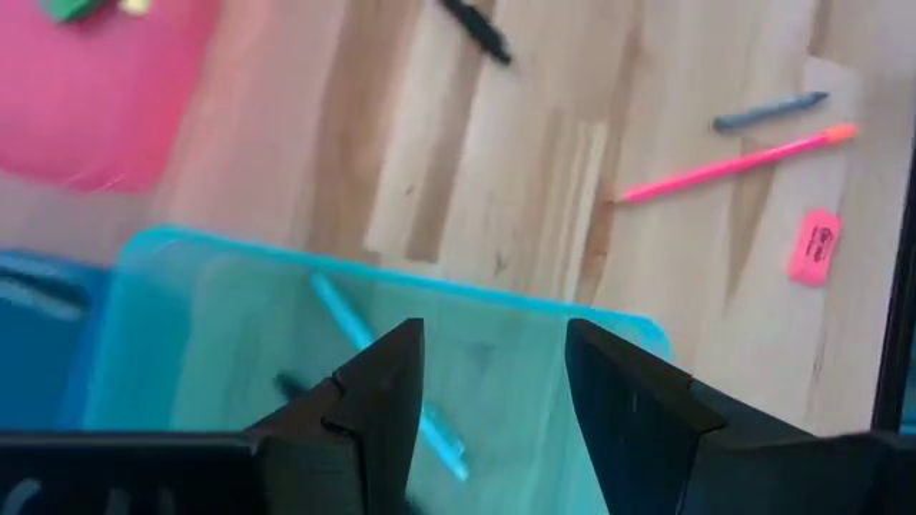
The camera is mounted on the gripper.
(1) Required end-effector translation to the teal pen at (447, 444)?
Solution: left by 19 mm / down by 138 mm / forward by 122 mm
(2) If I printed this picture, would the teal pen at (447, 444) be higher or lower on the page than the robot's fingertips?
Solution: lower
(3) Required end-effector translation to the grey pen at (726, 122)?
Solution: right by 167 mm / up by 38 mm / forward by 225 mm
